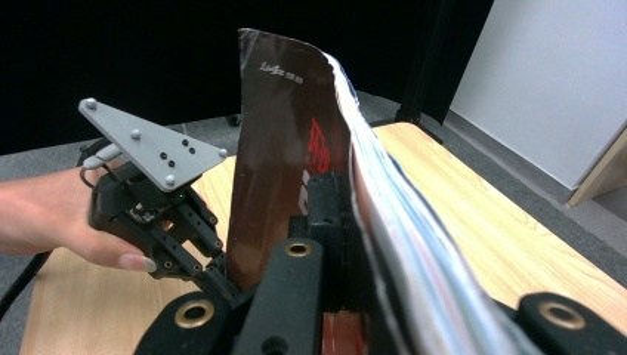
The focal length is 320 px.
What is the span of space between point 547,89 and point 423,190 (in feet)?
4.020

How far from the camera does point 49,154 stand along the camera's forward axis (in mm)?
1468

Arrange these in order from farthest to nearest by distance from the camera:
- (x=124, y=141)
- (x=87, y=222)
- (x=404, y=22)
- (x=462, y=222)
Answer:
(x=404, y=22) > (x=462, y=222) > (x=87, y=222) > (x=124, y=141)

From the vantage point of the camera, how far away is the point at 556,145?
134.4 cm

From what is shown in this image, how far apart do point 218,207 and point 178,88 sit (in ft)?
3.646

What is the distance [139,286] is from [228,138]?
1.378m

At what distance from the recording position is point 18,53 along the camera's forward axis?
996mm

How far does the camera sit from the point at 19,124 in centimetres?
110.9

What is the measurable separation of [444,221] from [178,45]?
1.214 meters

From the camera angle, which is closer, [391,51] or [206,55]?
[206,55]

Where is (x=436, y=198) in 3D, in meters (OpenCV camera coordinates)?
(0.181, 0.032, 0.468)

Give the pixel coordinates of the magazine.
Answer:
(289, 133)

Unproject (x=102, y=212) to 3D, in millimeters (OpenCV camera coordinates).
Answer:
(-140, 23, 213)

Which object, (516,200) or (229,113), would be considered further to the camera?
(229,113)

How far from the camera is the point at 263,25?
53.08 inches

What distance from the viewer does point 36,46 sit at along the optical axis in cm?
100.9

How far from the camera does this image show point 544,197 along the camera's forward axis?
1.387m

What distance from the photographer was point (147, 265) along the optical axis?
227mm
